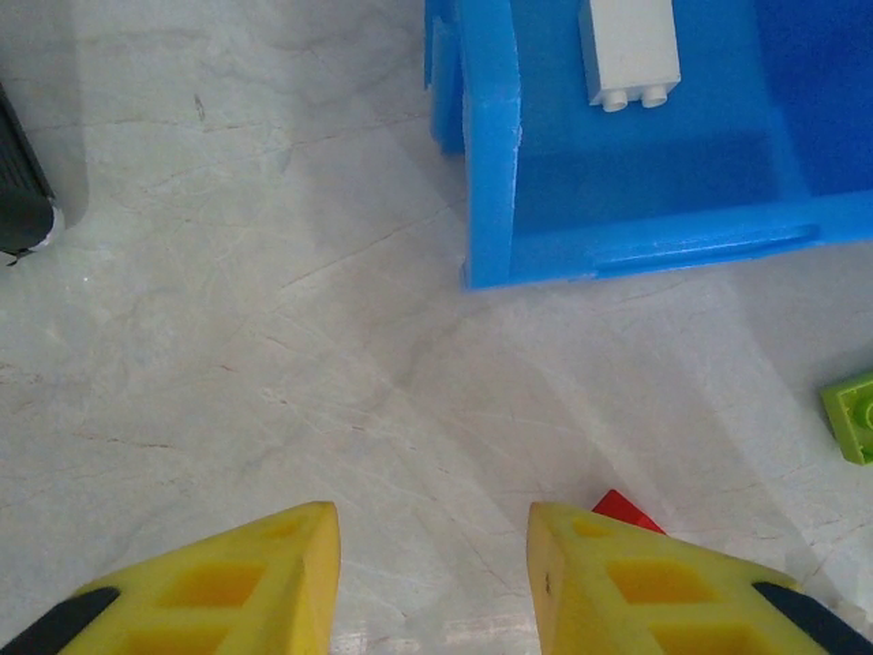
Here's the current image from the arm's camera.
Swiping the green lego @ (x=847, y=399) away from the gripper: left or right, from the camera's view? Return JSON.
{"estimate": "right"}

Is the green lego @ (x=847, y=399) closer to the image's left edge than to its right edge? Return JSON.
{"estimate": "no"}

